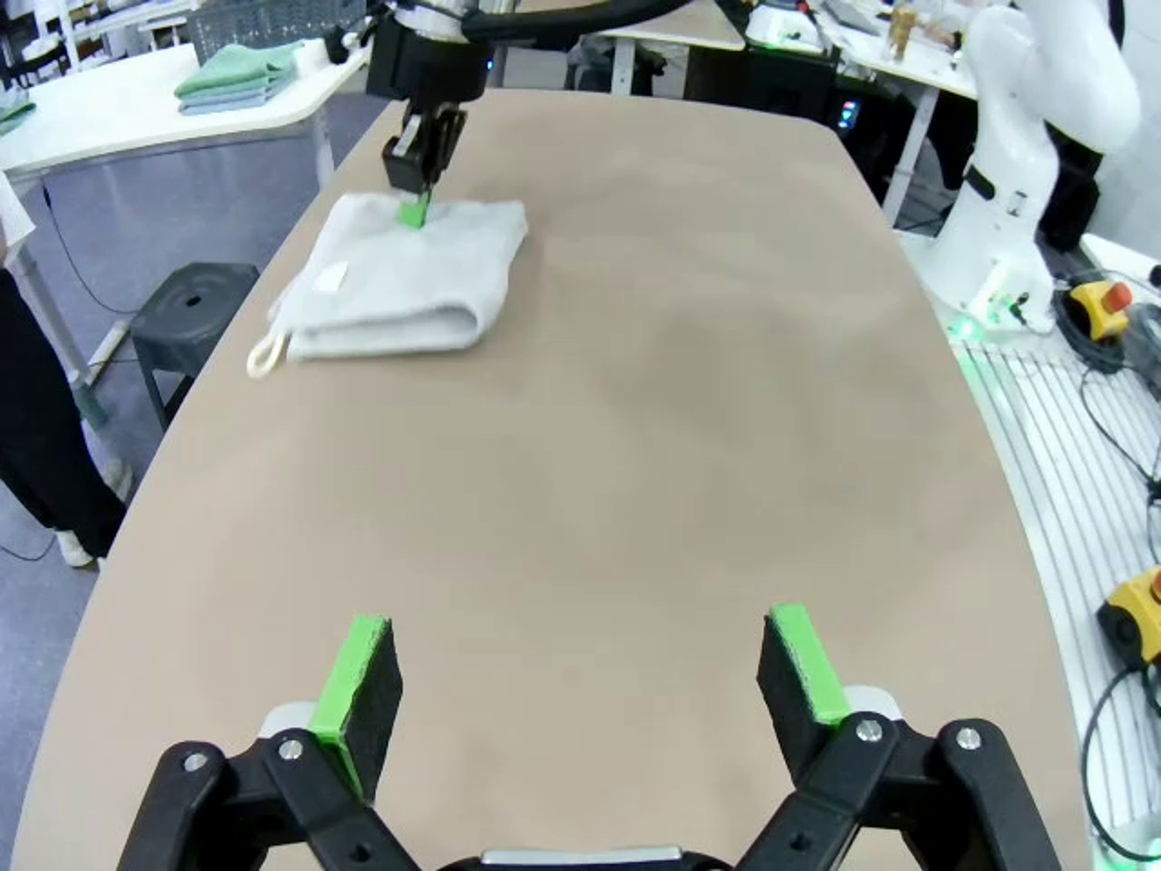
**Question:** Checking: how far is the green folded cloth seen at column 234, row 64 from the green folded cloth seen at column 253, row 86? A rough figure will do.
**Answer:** Close to 86 millimetres.

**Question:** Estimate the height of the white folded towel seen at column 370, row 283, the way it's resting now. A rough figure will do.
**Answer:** I'd say 31 millimetres.

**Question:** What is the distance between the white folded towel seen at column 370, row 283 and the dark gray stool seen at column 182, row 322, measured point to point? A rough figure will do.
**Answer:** Approximately 990 millimetres.

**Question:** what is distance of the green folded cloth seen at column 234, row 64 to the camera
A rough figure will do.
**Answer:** It's about 802 millimetres away.

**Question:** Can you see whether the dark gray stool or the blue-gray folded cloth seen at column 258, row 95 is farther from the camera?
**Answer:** The dark gray stool.

